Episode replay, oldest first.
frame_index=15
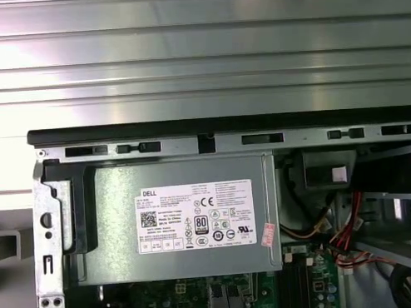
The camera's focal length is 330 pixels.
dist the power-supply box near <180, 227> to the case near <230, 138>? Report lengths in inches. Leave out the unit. 2.6
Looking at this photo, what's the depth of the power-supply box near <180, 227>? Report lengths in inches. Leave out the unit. 8.4
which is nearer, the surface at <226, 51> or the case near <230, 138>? case near <230, 138>
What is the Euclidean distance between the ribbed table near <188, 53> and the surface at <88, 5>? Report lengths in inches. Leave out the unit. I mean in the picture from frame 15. 5.2
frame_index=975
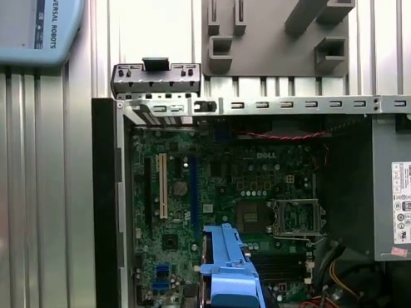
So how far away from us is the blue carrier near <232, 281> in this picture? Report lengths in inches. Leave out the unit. 4.9
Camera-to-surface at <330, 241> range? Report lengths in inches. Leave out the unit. 17.7
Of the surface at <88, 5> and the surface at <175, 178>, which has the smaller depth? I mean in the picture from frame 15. surface at <175, 178>
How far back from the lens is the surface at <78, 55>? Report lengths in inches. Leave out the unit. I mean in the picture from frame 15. 15.2
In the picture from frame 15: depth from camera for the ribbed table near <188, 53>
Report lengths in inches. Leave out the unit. 15.4
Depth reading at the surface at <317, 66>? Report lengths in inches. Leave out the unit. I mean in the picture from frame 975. 18.1
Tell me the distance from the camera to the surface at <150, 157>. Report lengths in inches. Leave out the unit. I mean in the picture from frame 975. 17.2
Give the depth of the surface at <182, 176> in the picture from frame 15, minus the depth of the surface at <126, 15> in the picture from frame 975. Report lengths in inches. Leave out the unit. -10.1
